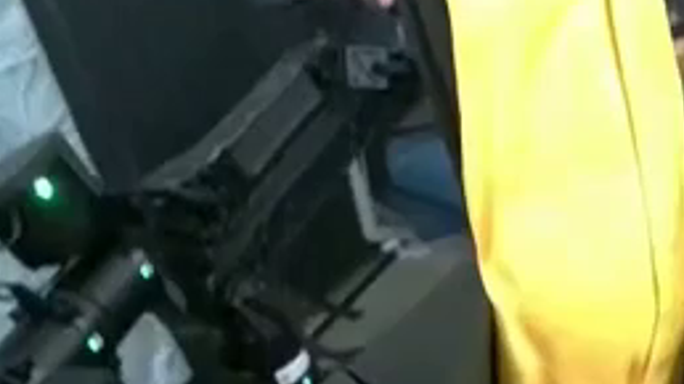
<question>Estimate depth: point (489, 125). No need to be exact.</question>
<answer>About 9 centimeters</answer>
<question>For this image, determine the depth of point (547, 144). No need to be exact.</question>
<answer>About 9 centimeters</answer>
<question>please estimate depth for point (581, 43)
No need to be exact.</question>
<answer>About 9 centimeters</answer>
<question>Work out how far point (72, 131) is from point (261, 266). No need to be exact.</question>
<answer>About 200 centimeters</answer>
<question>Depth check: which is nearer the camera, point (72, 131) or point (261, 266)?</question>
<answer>Point (261, 266)</answer>
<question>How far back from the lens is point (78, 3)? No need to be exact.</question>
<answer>About 261 centimeters</answer>
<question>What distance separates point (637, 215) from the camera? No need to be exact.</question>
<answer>About 9 centimeters</answer>
